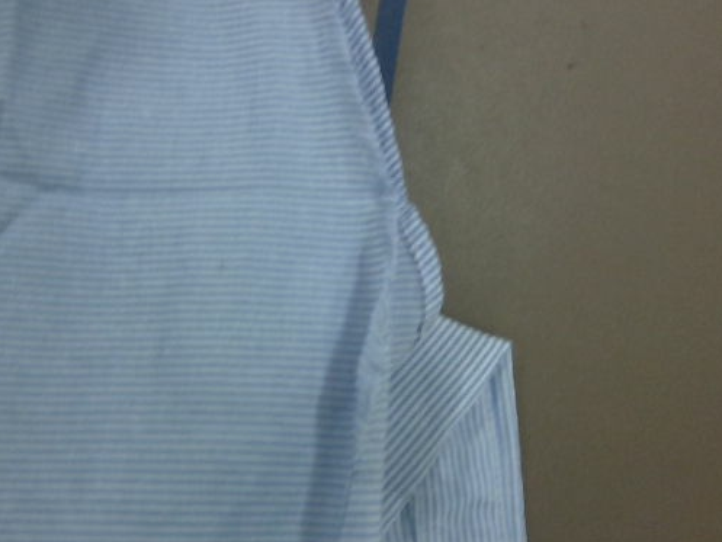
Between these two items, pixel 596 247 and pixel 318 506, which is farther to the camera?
pixel 596 247

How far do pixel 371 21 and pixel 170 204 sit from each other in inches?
4.08

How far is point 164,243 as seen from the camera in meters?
0.195

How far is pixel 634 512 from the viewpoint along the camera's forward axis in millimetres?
221

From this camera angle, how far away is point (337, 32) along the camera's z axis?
8.68 inches

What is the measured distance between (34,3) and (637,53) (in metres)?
0.221

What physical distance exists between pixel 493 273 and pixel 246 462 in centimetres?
10.5

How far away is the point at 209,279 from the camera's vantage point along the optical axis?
0.192 meters

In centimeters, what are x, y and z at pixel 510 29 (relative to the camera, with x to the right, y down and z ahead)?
(5.7, -9.2, 25.9)

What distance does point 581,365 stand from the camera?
0.230 metres

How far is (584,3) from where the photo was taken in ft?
0.888

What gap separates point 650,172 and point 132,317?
194 millimetres

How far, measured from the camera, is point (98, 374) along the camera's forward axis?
180 mm

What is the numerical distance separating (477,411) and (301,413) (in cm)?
5.7

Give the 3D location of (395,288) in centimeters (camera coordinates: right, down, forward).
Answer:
(1.0, 0.5, 20.1)

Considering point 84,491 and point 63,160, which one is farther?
point 63,160

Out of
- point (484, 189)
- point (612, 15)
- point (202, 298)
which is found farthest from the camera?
point (612, 15)

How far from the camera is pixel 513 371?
22.2 centimetres

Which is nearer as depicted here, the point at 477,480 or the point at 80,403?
the point at 80,403

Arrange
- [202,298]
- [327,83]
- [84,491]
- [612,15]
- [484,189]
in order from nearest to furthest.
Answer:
[84,491] → [202,298] → [327,83] → [484,189] → [612,15]

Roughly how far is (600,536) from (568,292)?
0.081 metres

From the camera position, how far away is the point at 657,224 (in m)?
0.253

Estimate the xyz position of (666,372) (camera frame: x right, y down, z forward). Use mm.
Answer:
(107, 36, 238)
